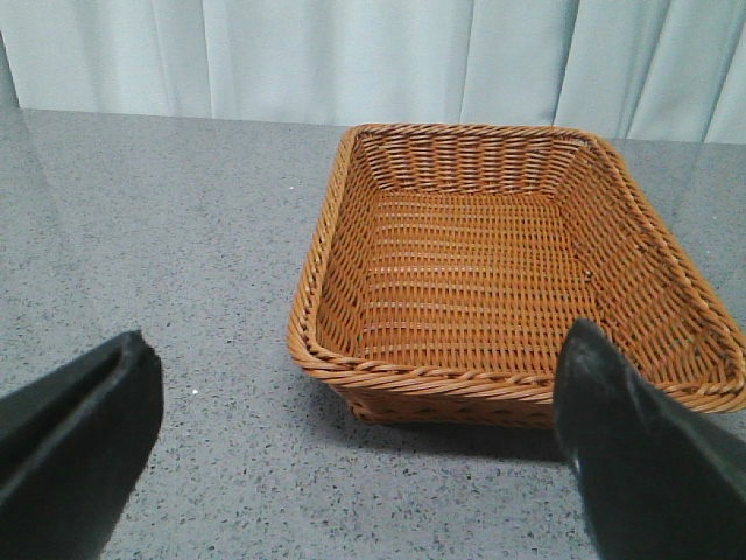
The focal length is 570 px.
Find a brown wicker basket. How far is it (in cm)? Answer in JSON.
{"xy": [467, 239], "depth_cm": 48.8}
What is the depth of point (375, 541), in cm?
27.6
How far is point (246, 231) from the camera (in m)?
0.512
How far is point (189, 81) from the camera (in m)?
0.712
